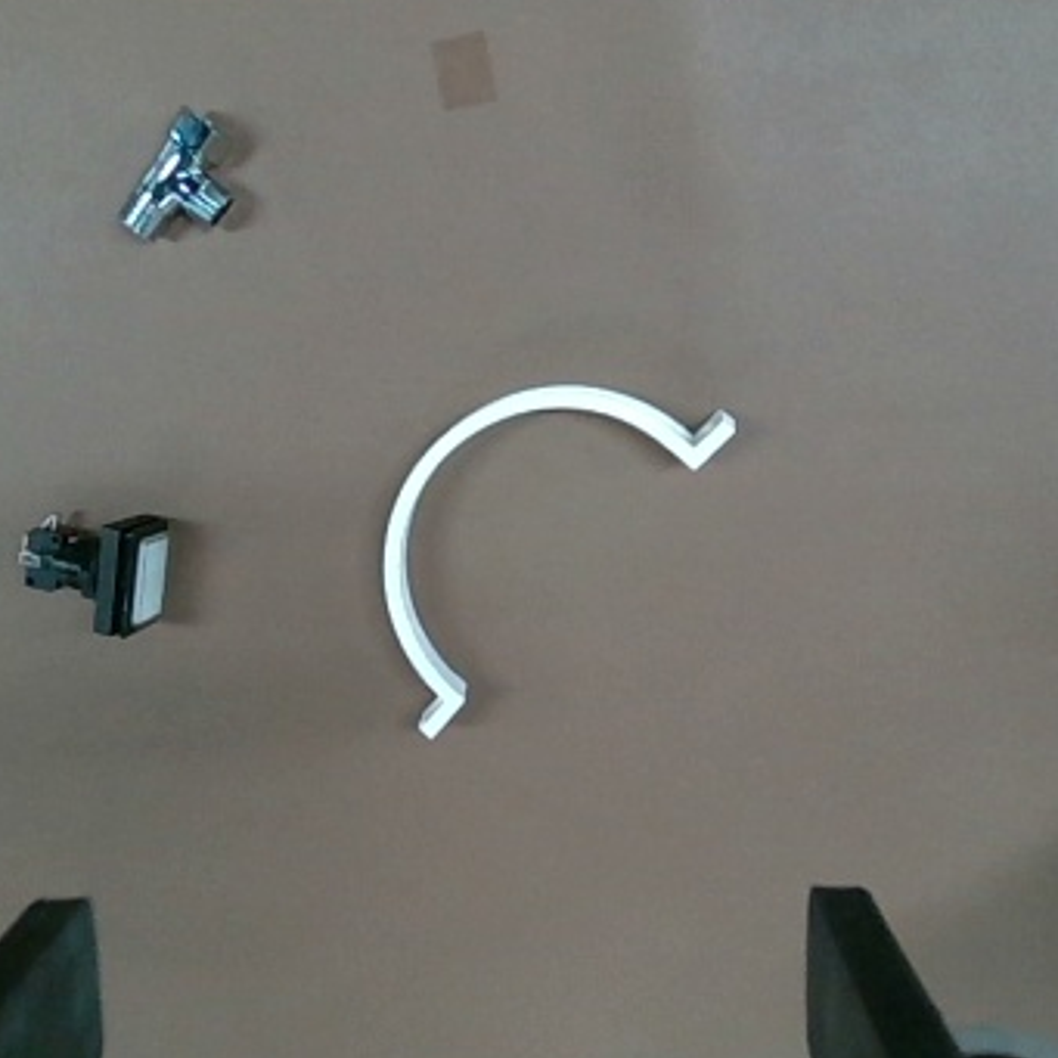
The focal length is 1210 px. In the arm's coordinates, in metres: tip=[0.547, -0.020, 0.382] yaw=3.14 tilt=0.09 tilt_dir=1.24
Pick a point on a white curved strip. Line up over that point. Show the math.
White curved strip: pixel (541, 401)
Spot straight below the gripper: (535, 455)
Error right in the image ≈ 0.003 m
Error up in the image ≈ 0.026 m
Image right, in the arm's axes = (cos(yaw), sin(yaw)) = (cos(3.14), sin(3.14)) = (-1.000, 0.002)
Image up, in the arm's axes = (-sin(yaw), cos(yaw)) = (-0.002, -1.000)
Move = error right * image right + error up * image up = 0.003 * (-1.000, 0.002) + 0.026 * (-0.002, -1.000) = (-0.003, -0.026) m
Target = tip + move = (0.547, -0.020) + (-0.003, -0.026) = (0.544, -0.046) m
Length of the move = sqrt((-0.003)^2 + (-0.026)^2) = 0.026 m
Lined up before moving (within 0.02 m)? 0.026 >= 0.02, so no
